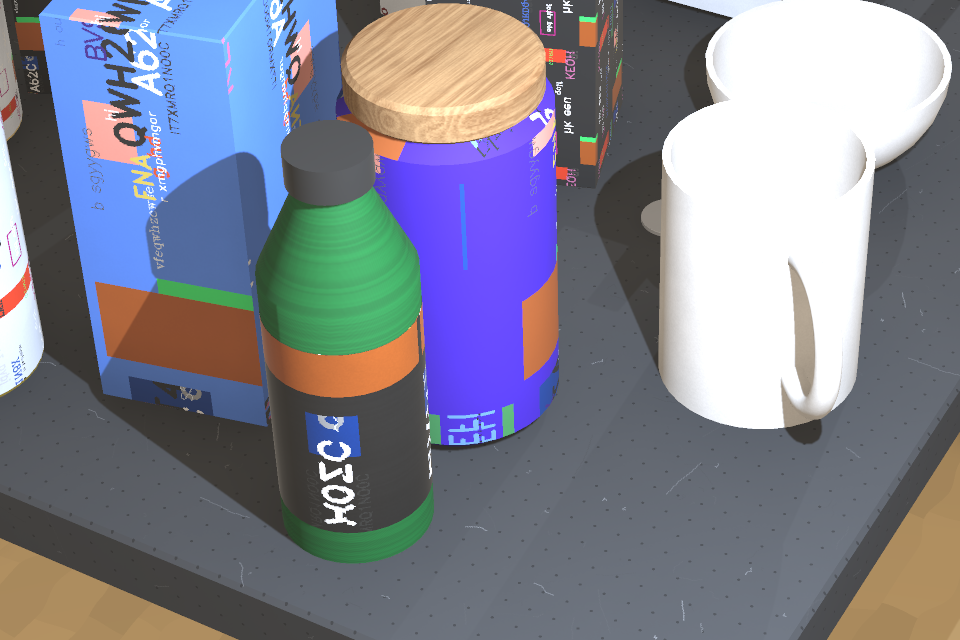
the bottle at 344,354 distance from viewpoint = 789 millimeters.
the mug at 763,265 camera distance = 850 millimeters.
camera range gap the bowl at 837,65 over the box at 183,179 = 218 millimeters.
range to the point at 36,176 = 1044 millimeters.
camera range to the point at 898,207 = 1006 millimeters.
